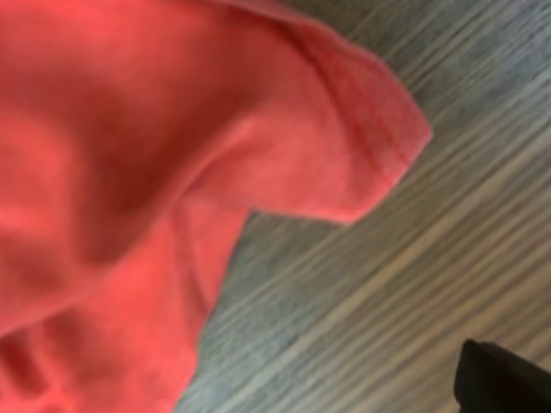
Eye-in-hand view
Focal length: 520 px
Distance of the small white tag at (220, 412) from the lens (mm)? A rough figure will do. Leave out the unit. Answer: Not visible.
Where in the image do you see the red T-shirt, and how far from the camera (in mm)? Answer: (372, 146), 138 mm
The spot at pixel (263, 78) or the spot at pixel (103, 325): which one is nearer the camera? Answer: spot at pixel (263, 78)
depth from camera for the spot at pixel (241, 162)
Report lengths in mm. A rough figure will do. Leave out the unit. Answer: 136
